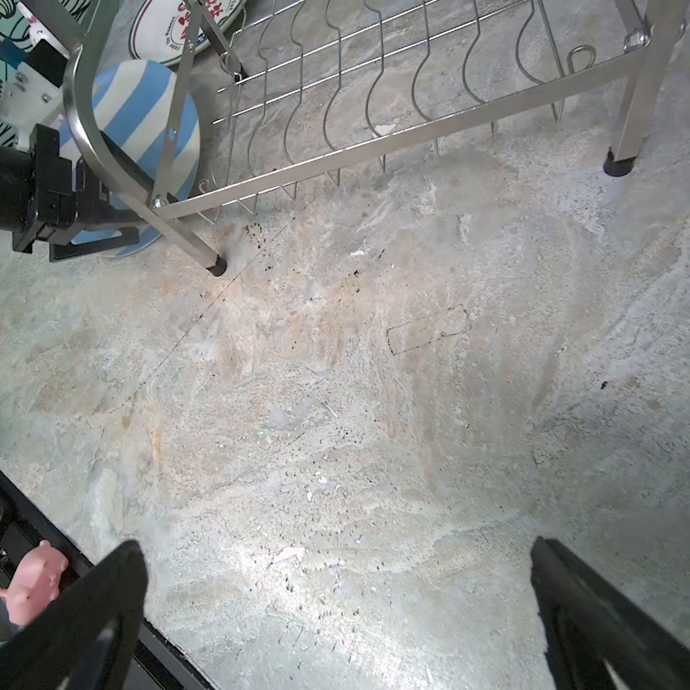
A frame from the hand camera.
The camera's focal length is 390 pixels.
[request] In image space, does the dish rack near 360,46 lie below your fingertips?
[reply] no
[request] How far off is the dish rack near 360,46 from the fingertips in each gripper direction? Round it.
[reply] right by 1 in, up by 6 in and forward by 16 in
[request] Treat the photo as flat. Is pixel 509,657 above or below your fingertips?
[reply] below
